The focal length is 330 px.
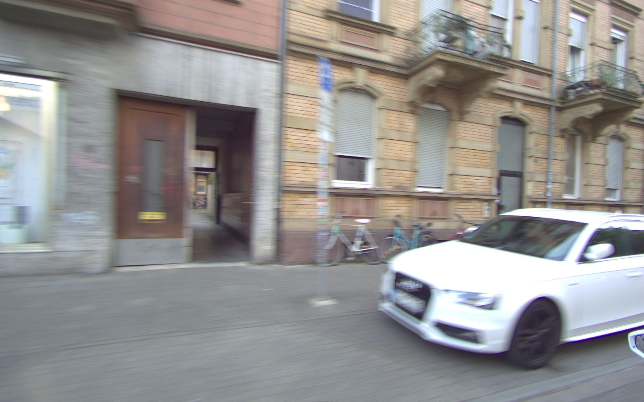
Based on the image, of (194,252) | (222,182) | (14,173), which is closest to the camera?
(14,173)

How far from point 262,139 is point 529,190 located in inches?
314

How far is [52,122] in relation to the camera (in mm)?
5239

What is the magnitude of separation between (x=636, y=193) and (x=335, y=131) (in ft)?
39.7

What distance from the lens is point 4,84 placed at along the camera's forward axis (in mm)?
5463

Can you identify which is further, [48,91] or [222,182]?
[222,182]

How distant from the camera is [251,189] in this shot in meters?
6.89

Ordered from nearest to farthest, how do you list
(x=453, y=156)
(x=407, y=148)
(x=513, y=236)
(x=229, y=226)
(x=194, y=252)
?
(x=513, y=236) → (x=194, y=252) → (x=407, y=148) → (x=453, y=156) → (x=229, y=226)

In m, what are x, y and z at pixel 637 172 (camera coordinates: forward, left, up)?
(11.95, -11.31, 1.07)

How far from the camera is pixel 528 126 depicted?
9.68m

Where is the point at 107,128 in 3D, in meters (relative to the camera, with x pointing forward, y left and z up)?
(5.59, 3.67, 1.23)

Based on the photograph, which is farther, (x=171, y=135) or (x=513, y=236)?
(x=171, y=135)

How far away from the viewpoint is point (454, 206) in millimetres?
8632

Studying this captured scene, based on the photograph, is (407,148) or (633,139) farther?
(633,139)

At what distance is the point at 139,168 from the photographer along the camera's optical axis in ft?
19.9

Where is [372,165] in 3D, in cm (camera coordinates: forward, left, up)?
(783, -114, 85)

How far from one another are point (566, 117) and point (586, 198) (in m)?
2.61

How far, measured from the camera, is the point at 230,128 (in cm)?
1166

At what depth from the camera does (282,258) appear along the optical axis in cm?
668

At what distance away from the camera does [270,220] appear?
21.9 ft

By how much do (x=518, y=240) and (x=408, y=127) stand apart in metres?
3.81

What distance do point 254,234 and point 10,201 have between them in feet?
13.6

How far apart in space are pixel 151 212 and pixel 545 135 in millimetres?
10800
